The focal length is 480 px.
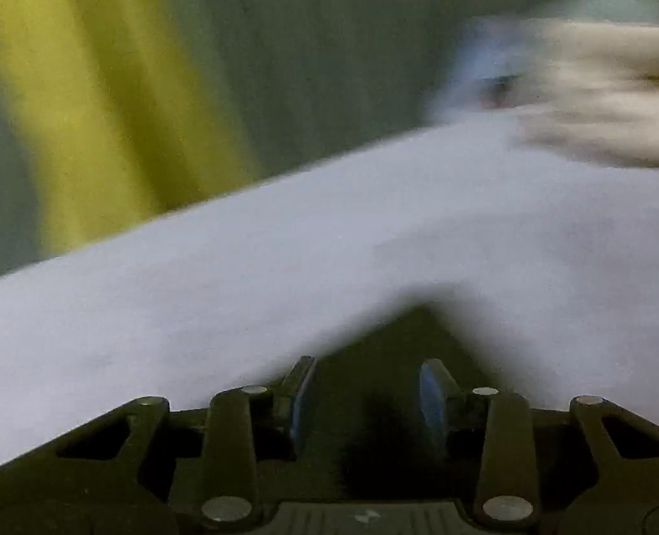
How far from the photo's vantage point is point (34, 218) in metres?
0.928

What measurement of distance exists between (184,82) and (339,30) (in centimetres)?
33.5

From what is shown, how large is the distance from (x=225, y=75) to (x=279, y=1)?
0.188 meters

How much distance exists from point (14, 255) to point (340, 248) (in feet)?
3.300

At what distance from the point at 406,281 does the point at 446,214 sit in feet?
0.232

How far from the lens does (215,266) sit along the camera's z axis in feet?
1.218

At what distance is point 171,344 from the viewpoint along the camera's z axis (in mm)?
316

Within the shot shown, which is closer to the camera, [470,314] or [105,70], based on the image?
[470,314]

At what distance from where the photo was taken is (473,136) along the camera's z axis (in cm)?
41.5

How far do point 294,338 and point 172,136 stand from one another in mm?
782

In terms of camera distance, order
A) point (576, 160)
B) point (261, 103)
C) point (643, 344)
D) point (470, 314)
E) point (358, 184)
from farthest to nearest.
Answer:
point (261, 103) → point (358, 184) → point (576, 160) → point (470, 314) → point (643, 344)

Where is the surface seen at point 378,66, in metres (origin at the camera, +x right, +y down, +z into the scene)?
(0.098, -0.424, 0.933)

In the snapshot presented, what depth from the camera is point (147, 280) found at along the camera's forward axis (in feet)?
1.243

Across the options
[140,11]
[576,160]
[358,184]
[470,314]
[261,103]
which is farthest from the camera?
[261,103]

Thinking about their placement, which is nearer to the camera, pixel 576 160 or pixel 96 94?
pixel 576 160

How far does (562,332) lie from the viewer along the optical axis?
0.231 meters

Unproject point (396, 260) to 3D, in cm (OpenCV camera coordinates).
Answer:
(4.6, -0.5, 32.6)

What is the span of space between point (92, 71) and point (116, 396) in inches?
28.73

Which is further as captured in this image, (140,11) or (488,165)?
(140,11)

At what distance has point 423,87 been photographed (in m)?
0.972

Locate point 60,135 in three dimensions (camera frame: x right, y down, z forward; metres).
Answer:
(-0.541, -0.258, 0.812)

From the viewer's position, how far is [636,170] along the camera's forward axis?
1.005 feet

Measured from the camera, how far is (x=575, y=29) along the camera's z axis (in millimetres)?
277
